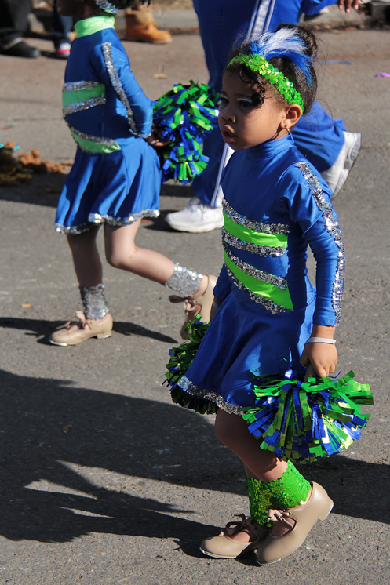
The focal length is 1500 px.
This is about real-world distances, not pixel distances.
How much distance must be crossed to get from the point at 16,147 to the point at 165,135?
5.11 meters

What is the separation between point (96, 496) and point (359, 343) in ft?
7.26

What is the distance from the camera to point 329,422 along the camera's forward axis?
4.19 metres

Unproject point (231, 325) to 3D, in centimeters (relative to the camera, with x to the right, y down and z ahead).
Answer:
(11, 10, 459)

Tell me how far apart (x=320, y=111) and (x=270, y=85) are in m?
3.90

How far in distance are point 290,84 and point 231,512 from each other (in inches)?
65.6

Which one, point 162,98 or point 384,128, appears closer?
point 162,98

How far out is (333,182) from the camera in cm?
917

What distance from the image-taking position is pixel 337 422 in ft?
13.8

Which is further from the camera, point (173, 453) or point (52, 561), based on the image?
point (173, 453)

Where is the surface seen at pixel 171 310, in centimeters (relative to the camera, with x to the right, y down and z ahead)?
(-13, 9, 804)

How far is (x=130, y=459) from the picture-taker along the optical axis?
5.76 metres

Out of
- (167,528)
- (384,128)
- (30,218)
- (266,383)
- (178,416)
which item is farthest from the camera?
(384,128)

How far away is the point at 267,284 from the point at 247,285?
92mm

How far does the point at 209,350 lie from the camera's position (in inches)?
182

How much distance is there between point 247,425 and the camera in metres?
4.37

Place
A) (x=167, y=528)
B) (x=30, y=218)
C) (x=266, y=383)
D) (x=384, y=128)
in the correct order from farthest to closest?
(x=384, y=128)
(x=30, y=218)
(x=167, y=528)
(x=266, y=383)

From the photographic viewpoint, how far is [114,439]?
5992 millimetres

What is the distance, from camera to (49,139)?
43.4 ft

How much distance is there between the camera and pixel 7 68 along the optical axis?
1761cm

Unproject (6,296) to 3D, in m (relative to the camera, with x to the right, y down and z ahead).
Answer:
(-1.05, 0.02, 8.34)

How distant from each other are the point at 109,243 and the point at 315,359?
3.00 m
